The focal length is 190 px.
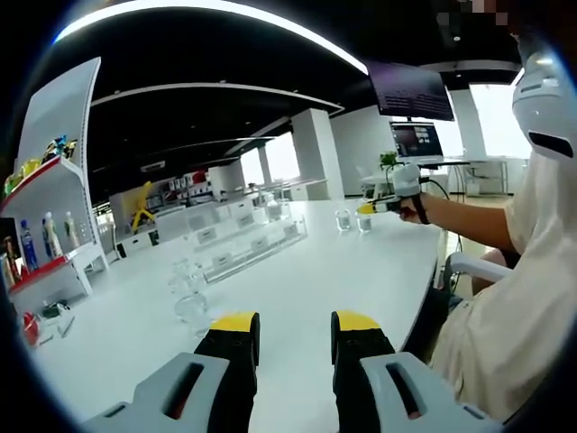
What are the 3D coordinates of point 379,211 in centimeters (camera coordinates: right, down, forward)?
(21.8, -2.1, 45.4)

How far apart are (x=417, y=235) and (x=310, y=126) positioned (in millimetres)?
4616

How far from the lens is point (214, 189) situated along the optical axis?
205.83 inches

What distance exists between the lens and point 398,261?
0.326 m

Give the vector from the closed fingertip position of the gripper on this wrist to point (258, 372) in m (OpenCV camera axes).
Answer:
(-0.038, 0.120, 0.036)

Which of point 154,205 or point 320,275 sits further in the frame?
point 154,205

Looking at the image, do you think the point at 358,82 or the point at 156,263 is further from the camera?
the point at 358,82

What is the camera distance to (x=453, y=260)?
1.139 feet

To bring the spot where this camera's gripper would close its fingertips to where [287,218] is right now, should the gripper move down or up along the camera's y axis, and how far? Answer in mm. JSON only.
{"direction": "up", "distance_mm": 54}

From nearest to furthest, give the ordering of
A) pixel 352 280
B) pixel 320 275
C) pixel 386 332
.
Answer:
1. pixel 386 332
2. pixel 352 280
3. pixel 320 275

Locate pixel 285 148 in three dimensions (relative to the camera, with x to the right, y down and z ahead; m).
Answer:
(-0.263, -2.087, 5.277)

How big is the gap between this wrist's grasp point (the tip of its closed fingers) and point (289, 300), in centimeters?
18.8

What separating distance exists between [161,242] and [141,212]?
1.528 m

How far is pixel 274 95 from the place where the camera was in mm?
3363

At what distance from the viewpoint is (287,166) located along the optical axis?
17.710 ft

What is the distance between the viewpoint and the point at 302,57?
7.286ft

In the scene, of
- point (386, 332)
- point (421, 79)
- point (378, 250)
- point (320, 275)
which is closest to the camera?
point (386, 332)

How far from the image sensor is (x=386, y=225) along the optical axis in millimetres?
537

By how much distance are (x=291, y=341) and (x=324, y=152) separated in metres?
4.723

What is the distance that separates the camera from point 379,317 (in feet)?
0.684

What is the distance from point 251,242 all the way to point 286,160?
5.200 metres

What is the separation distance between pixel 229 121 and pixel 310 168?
7.904 feet

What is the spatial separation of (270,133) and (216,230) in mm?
5458

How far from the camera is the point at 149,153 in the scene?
3660 millimetres

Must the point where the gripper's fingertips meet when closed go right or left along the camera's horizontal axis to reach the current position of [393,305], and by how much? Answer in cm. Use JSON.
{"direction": "right", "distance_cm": 14.1}

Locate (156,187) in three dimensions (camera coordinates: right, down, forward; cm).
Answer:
(-417.2, -98.8, 458.0)

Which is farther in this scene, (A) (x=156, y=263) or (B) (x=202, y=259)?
(A) (x=156, y=263)
